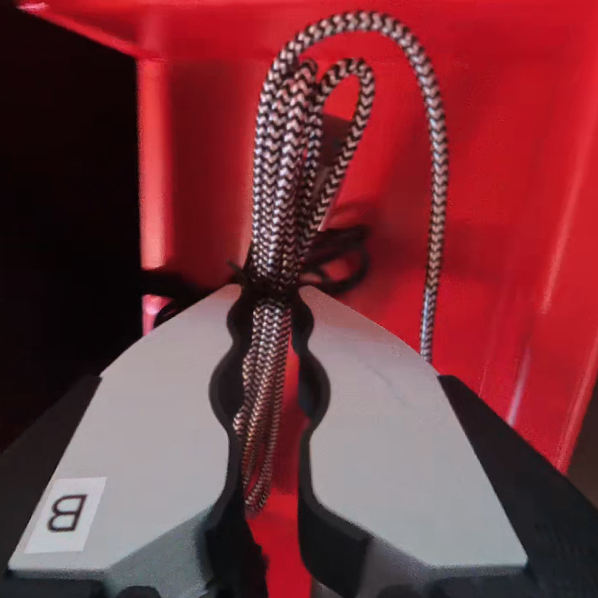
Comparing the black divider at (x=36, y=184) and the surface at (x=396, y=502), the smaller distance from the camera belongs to the surface at (x=396, y=502).
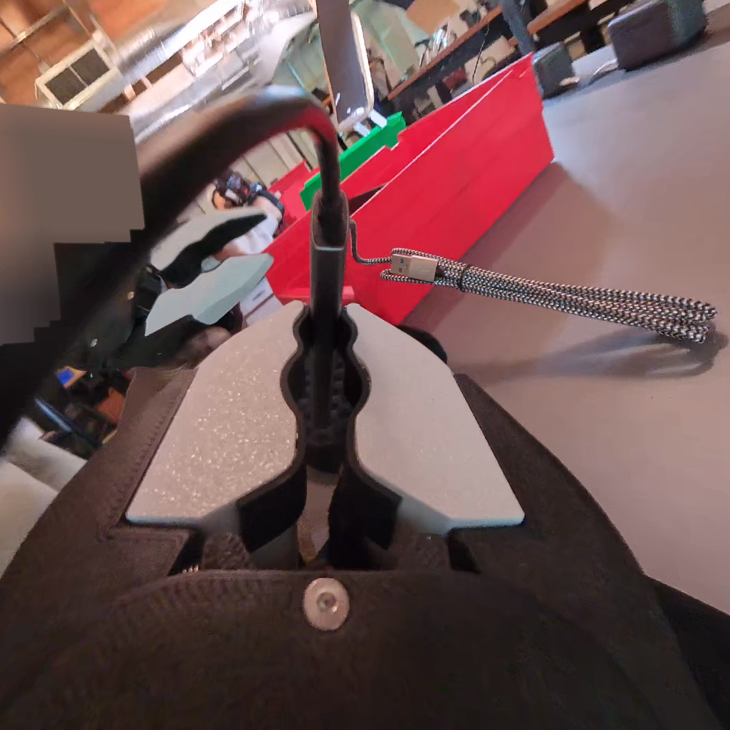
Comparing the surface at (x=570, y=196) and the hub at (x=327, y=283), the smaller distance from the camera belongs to the hub at (x=327, y=283).
